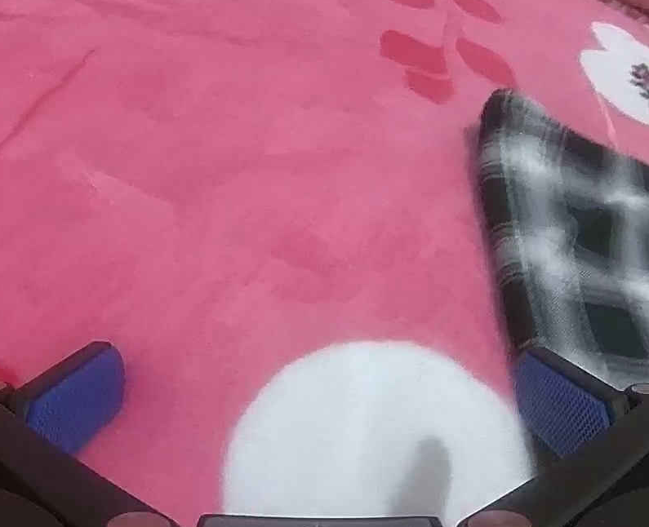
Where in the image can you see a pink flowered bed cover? 154,79
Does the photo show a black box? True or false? false
